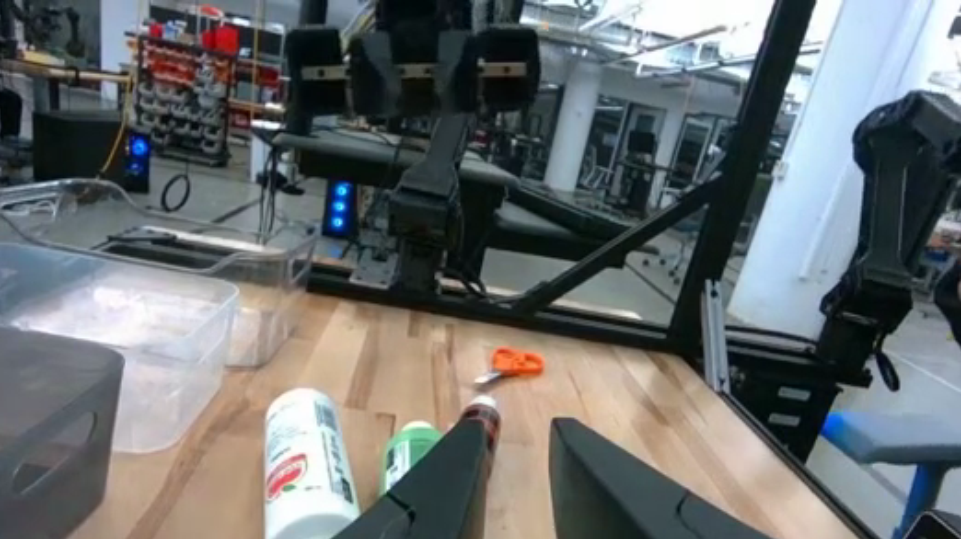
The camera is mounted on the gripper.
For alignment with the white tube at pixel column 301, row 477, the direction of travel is left.
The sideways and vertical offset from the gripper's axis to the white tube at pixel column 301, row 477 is 9.5 cm to the left and 11.7 cm down.
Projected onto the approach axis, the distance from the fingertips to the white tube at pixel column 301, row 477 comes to 16.7 cm.
